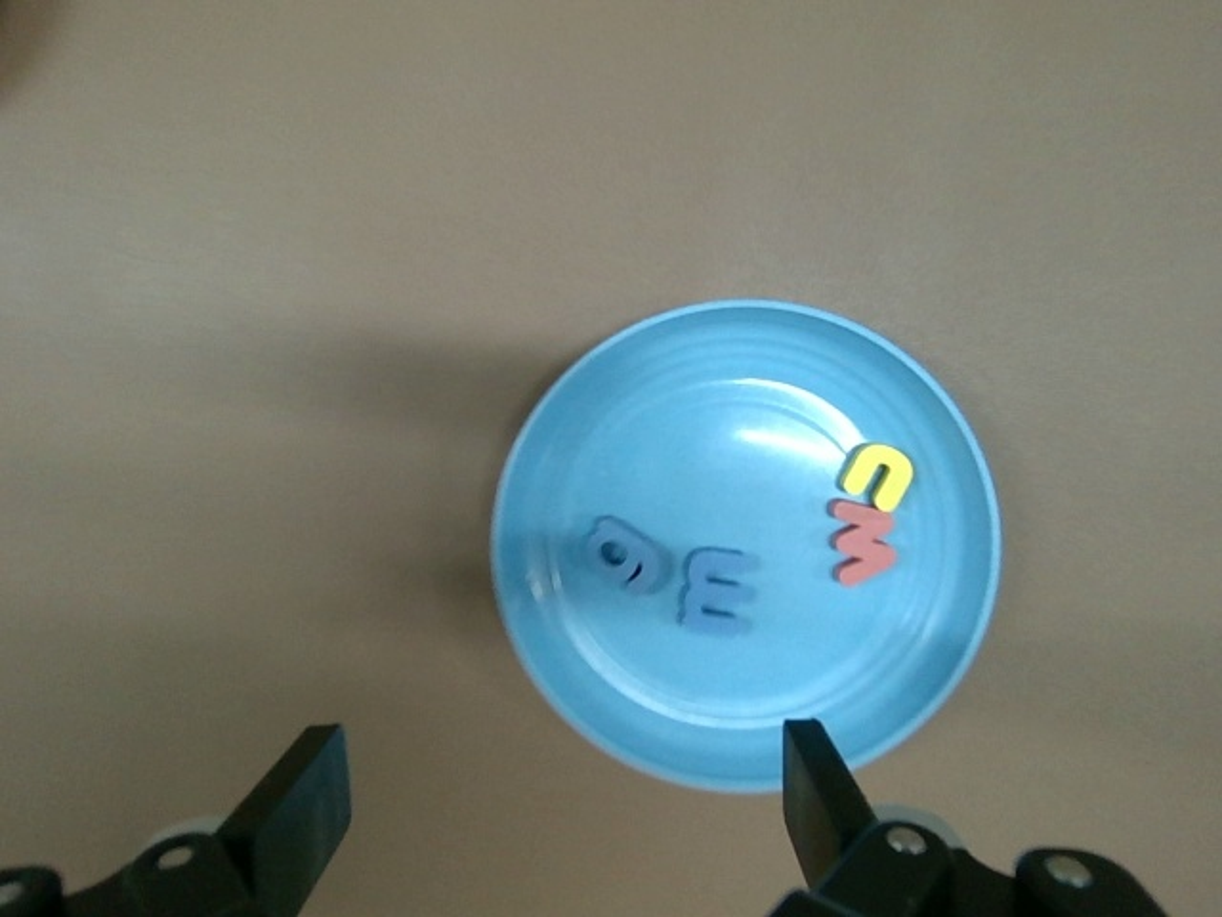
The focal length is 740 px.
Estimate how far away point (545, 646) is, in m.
0.30
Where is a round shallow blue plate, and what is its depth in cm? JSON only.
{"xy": [749, 526], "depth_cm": 30.3}
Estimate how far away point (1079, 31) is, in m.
0.27
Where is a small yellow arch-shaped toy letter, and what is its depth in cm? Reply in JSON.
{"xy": [871, 457], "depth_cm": 29.0}
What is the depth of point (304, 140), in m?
0.31
